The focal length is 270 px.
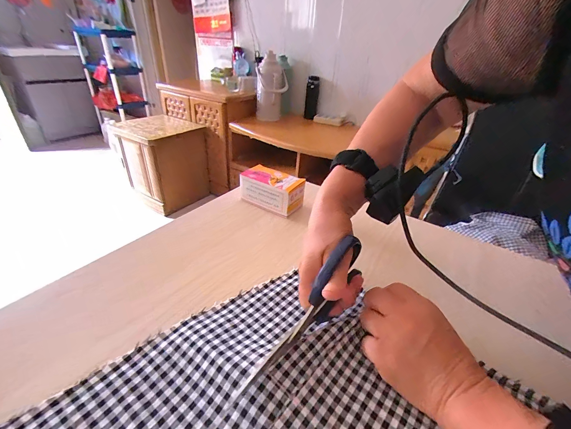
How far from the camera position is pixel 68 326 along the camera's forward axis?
29.1 cm

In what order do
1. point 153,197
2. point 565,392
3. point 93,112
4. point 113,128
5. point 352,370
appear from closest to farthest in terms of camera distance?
point 352,370
point 565,392
point 113,128
point 153,197
point 93,112

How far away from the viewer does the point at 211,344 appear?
0.267 metres

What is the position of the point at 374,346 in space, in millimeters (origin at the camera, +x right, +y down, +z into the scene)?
(82, 122, 254)

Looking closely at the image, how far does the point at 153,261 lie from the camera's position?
376 mm

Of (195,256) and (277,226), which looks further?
(277,226)

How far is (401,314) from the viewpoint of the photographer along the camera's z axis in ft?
0.823

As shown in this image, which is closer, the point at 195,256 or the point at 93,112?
the point at 195,256

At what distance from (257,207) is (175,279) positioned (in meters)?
0.199

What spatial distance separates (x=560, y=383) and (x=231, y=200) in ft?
1.666

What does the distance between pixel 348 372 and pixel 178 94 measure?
179.1 cm

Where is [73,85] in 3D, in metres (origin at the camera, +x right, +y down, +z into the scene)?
(-1.645, -0.999, 2.129)

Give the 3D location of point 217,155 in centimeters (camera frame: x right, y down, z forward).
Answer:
(-43.8, -38.1, 176.3)

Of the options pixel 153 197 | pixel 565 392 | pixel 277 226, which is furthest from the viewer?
pixel 153 197

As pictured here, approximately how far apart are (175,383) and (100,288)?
16.8 cm

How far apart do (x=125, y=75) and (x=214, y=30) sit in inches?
39.03

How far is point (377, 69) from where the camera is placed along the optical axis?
1817mm

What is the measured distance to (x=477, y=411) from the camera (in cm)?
20.5

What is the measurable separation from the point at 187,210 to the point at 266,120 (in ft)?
2.479

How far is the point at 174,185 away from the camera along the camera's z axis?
171.0 cm

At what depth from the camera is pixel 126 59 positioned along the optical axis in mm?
2261

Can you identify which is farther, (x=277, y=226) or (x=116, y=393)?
(x=277, y=226)

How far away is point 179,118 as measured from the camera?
1.747 metres
